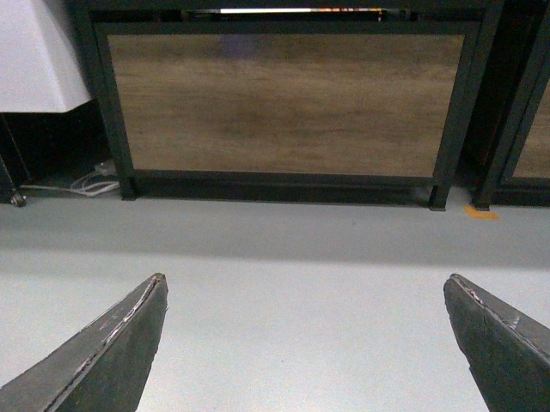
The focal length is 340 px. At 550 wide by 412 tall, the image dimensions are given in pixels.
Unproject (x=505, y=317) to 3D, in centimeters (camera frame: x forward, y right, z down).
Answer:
(7.8, 5.3, 2.5)

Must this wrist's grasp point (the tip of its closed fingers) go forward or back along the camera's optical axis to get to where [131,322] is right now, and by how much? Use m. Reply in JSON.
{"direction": "back", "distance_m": 0.021}

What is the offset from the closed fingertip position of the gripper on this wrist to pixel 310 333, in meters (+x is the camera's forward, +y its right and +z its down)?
(0.614, 0.067, 0.236)

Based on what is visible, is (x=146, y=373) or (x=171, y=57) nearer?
(x=146, y=373)

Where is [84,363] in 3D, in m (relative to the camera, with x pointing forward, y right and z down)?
(0.066, -0.037, 0.030)

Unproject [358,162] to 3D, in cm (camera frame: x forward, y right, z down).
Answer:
(105.5, 25.9, -14.6)

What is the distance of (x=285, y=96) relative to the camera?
96.3 cm

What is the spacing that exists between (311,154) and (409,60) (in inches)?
14.41

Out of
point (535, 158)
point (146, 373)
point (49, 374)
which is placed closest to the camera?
point (49, 374)

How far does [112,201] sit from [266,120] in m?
0.63

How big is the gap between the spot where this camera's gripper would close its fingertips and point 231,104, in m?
0.95

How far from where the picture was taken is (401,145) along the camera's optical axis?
3.327 feet

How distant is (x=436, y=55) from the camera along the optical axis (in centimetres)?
88.3

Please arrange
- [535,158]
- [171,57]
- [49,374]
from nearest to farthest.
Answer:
[49,374] → [171,57] → [535,158]

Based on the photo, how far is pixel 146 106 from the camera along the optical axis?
1.01 m

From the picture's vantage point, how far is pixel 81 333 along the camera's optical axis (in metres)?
0.07

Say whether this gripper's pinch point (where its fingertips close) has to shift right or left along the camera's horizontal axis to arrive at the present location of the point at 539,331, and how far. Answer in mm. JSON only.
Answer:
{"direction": "right", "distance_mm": 49}

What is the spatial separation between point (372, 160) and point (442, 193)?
0.867 ft

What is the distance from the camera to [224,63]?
0.93 meters

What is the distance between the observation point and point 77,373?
6.4 cm

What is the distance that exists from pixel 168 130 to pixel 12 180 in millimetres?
650

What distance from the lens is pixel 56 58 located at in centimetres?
89.0

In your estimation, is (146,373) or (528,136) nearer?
(146,373)

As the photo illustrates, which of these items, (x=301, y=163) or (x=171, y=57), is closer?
(x=171, y=57)

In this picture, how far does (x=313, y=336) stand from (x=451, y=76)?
760mm

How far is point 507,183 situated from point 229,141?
912mm

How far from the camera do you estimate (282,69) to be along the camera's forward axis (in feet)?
3.04
